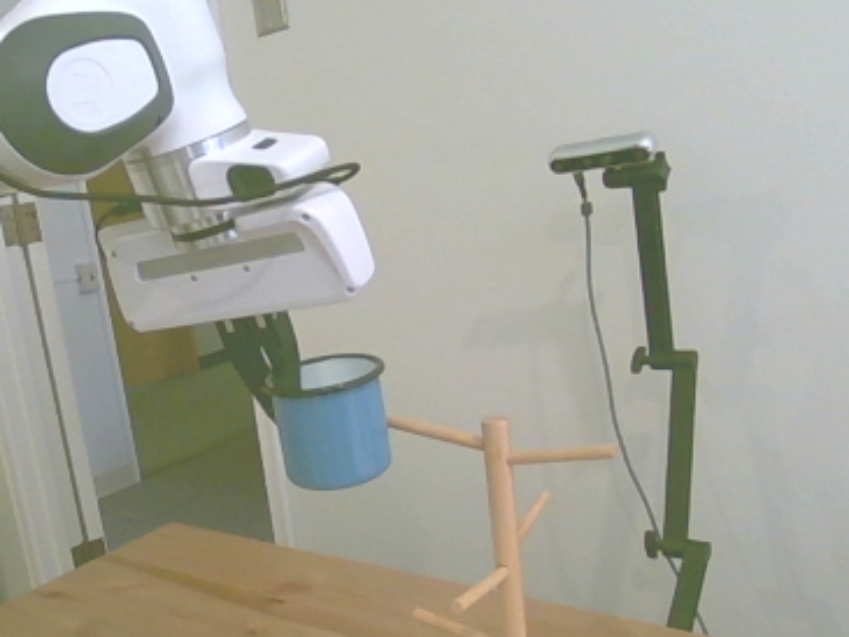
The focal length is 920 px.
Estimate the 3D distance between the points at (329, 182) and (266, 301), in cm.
9.1
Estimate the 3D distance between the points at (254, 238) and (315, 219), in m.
0.054
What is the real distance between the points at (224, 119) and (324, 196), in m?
0.079
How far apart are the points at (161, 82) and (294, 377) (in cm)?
23.4
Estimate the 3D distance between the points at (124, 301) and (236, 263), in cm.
10.7
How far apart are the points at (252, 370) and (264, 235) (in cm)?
11.1
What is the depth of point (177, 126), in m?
0.571
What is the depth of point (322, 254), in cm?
59.7
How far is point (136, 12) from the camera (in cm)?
53.8
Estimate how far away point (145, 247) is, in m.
0.654
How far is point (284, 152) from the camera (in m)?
0.580
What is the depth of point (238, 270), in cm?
63.2
